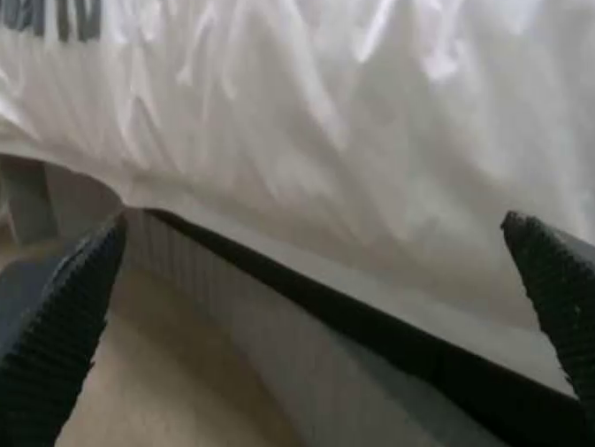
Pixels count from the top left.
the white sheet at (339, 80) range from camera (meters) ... 0.354
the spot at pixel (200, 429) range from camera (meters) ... 0.637
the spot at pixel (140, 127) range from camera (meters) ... 0.525
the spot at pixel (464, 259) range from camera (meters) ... 0.330
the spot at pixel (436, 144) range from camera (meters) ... 0.320
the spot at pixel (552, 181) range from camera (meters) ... 0.282
